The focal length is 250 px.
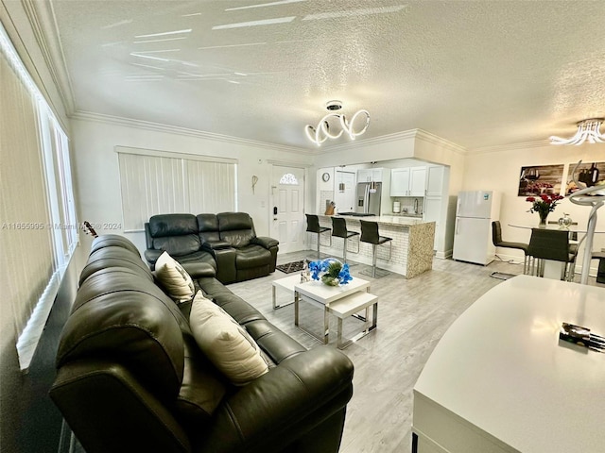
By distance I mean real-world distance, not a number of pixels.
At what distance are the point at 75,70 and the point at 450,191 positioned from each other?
242 inches

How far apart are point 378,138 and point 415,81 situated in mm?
2185

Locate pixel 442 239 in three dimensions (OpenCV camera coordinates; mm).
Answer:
(3104, 282, 5520)

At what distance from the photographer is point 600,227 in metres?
4.25

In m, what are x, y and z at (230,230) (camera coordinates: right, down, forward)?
(-1.30, 0.08, 4.47)

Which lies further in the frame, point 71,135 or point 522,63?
point 71,135

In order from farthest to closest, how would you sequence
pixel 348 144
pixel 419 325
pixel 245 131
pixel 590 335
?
pixel 348 144 → pixel 245 131 → pixel 419 325 → pixel 590 335

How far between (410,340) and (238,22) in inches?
114

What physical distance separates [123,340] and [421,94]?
316 centimetres

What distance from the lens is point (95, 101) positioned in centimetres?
297

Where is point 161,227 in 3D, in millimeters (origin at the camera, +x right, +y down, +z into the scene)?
(-2151, 22, 3799)

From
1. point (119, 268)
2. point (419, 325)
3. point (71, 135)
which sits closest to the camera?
point (119, 268)

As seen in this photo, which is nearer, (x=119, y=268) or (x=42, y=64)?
(x=119, y=268)

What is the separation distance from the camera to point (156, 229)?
3.77m

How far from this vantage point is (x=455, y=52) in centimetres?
188

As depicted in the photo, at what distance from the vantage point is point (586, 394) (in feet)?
2.23

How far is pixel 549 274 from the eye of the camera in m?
3.81

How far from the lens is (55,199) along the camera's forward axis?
6.93 ft

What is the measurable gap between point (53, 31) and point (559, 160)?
7.05m

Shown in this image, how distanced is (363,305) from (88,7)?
285 cm

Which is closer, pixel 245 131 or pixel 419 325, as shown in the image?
pixel 419 325

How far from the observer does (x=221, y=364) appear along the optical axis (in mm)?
980

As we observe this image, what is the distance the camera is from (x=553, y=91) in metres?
2.51
